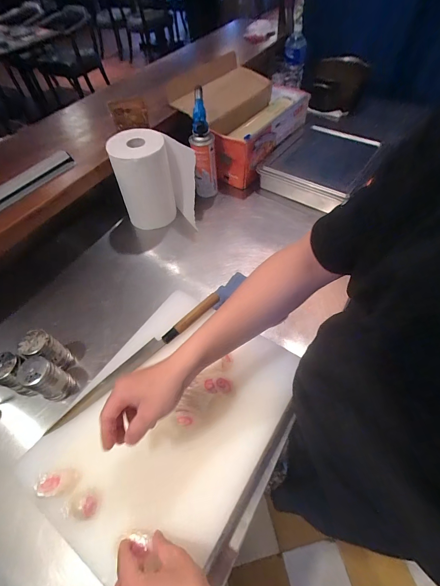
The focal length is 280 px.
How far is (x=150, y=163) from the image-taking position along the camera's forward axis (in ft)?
2.058

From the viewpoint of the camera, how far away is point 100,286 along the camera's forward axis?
0.650 m

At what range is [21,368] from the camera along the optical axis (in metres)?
0.455

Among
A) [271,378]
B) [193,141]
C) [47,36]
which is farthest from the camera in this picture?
[47,36]

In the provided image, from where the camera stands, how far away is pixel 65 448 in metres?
0.419

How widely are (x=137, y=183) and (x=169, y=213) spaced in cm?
12.3

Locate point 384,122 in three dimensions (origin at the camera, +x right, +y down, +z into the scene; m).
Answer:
(0.628, -0.652, 1.081)

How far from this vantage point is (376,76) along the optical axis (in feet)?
3.428

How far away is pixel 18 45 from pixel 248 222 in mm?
2064

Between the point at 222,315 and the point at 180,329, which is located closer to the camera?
the point at 222,315

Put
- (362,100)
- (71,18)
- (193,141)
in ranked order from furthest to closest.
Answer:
(71,18)
(362,100)
(193,141)

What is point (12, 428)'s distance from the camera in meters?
0.493

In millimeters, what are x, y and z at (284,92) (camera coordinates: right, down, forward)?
(208, -645, 905)

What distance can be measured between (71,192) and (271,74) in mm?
847

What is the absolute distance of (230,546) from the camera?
39.4cm

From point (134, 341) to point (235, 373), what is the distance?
20.0 cm

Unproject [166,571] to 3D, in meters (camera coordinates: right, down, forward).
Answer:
(-0.057, 0.295, 0.298)

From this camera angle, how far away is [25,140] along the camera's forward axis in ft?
2.193

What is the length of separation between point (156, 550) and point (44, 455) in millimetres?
214

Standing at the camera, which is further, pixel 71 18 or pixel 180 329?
pixel 71 18

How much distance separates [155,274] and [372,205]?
1.583ft

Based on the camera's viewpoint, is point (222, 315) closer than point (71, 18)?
Yes

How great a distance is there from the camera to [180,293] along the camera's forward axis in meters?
0.593
